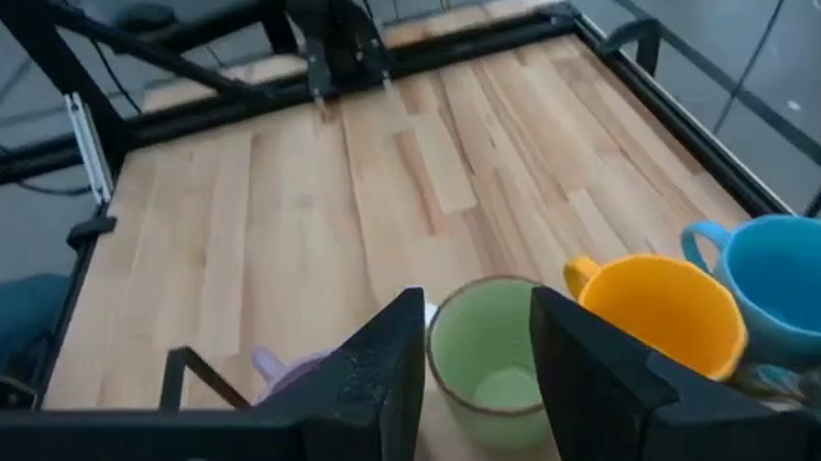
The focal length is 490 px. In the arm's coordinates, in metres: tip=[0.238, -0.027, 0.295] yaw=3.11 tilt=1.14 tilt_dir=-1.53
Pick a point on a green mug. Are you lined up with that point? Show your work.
Green mug: pixel (493, 363)
Going straight down, the gripper lands: below the picture
Error right in the picture ≈ -0.007 m
Error up in the picture ≈ 0.121 m
Picture right, in the arm's axes = (cos(yaw), sin(yaw)) = (cos(3.11), sin(3.11)) = (-1.000, 0.032)
Picture up, in the arm's axes = (-sin(yaw), cos(yaw)) = (-0.032, -1.000)
Move = error right × picture right + error up × picture up = -0.007 × (-1.000, 0.032) + 0.121 × (-0.032, -1.000) = (0.003, -0.121) m
Goal = tip + move = (0.238, -0.027) + (0.003, -0.121) = (0.241, -0.148) m
Distance to move = √(0.003² + (-0.121)²) = 0.121 m
Lined up (within 0.02 m)? 0.121 ≥ 0.02, so no
